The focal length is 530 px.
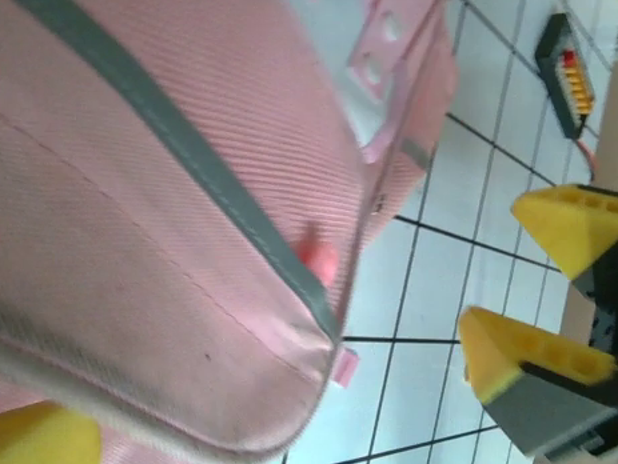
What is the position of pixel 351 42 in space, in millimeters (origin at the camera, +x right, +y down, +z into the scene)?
(20, -90, 248)

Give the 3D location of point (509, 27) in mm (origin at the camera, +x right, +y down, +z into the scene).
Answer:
(198, -203, 506)

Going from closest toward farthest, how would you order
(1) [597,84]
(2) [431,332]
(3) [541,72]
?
(2) [431,332]
(3) [541,72]
(1) [597,84]

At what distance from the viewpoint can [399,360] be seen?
45.2 centimetres

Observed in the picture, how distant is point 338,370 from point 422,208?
0.152 m

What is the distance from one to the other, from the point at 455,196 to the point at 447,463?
0.279m

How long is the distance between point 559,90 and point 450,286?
27.2cm

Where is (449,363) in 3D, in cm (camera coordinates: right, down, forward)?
(13.8, 13.0, 51.1)

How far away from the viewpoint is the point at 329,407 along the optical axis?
0.395 metres

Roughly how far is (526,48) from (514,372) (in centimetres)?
44.2

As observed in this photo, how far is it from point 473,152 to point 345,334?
0.219 metres

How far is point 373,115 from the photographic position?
26.4 cm

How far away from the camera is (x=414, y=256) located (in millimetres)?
446

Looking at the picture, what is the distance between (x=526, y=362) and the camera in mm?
204

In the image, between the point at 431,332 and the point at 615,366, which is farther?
the point at 431,332

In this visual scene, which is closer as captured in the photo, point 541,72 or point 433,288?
point 433,288

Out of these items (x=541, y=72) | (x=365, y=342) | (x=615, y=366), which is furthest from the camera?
(x=541, y=72)

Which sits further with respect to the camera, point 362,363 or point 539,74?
point 539,74

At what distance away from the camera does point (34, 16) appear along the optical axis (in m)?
0.134

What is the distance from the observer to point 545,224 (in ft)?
0.953

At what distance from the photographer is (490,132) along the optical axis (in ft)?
1.670

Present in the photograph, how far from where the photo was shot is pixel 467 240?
19.91 inches

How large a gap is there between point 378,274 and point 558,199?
6.48 inches
